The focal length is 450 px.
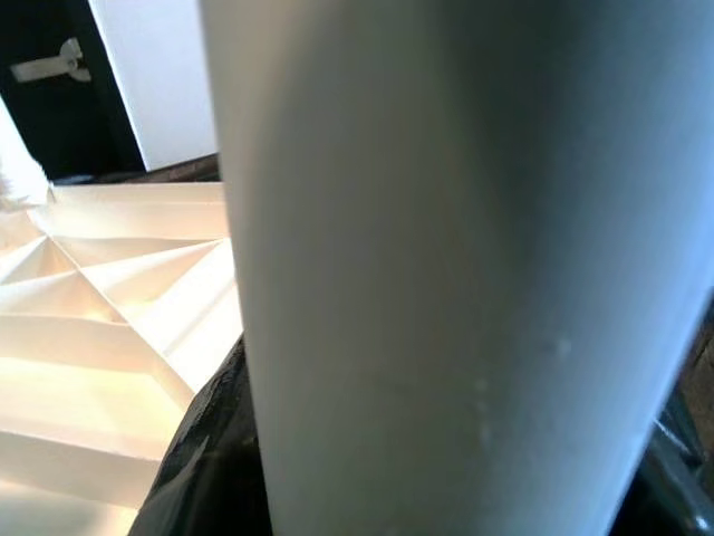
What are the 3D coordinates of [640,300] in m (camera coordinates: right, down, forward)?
(0.031, 0.004, 0.048)

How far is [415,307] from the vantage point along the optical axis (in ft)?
0.16

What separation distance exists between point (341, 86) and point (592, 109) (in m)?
0.02

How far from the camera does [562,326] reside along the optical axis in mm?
48

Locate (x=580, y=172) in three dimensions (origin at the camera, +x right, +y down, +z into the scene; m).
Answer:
(0.021, -0.009, 0.042)

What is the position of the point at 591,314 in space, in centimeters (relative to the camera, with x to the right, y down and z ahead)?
(2.5, 0.5, 4.8)

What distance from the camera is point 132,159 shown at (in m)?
0.67

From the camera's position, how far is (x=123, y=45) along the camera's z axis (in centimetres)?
61.3

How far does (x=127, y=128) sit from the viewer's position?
25.62 inches

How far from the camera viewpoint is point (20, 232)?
36.8 centimetres

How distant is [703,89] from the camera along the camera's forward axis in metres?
0.04

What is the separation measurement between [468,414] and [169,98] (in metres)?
0.70

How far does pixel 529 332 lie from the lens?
0.159ft

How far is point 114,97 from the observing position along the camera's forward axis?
0.63m

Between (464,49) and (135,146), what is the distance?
0.72 meters

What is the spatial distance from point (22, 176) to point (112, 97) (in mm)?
258

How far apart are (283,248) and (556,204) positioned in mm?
29

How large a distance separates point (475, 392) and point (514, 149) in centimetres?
2.7
